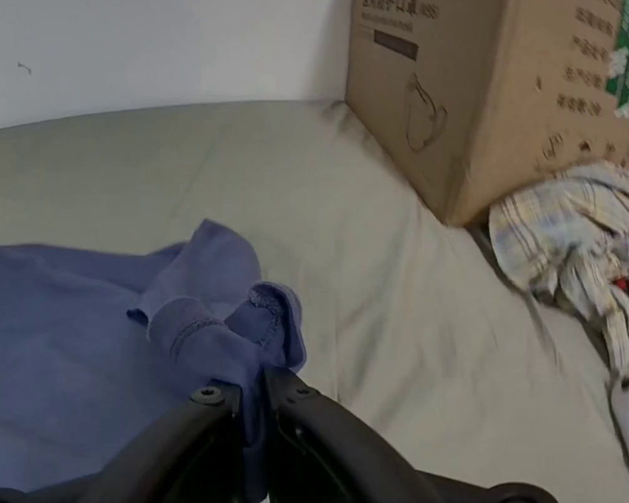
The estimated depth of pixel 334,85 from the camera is 933 mm.
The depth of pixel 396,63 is 601 mm.
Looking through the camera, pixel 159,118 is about 751 mm away.
